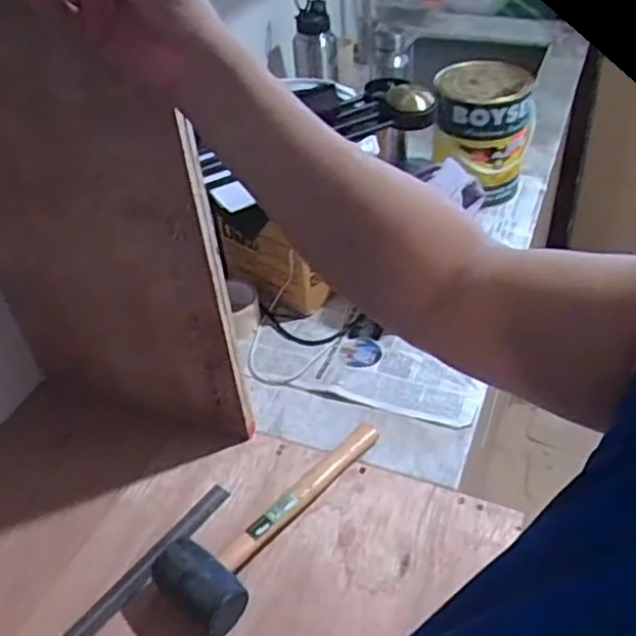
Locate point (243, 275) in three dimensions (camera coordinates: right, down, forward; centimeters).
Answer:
(-11.9, -6.8, 108.4)

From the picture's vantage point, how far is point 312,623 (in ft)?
2.258

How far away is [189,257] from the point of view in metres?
0.676

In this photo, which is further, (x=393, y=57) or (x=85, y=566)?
(x=393, y=57)

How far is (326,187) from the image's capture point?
470 mm

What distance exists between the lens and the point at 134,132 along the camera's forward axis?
0.566 metres

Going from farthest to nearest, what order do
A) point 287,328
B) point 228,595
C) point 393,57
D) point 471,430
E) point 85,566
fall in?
point 393,57
point 287,328
point 471,430
point 85,566
point 228,595

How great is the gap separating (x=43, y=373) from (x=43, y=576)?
0.301 m

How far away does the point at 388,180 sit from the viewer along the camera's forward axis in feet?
1.575

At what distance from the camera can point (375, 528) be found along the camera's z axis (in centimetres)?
76.5

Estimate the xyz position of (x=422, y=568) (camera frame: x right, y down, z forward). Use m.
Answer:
(0.113, 0.269, 0.725)

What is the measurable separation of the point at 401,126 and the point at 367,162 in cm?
49.7

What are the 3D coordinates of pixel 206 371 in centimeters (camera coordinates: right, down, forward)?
(-13.6, 6.5, 81.7)

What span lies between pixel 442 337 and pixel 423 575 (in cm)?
35.3

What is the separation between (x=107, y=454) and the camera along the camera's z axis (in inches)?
34.36

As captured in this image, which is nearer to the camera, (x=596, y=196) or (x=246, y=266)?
(x=246, y=266)

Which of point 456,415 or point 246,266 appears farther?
point 246,266

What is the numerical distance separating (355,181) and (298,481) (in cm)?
44.6

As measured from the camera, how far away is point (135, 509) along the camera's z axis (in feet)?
2.641

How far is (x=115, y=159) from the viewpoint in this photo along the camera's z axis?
1.967 ft

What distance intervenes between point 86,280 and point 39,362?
21.3cm

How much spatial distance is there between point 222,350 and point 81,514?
0.259 meters

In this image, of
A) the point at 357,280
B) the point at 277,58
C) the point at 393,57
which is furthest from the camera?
the point at 277,58
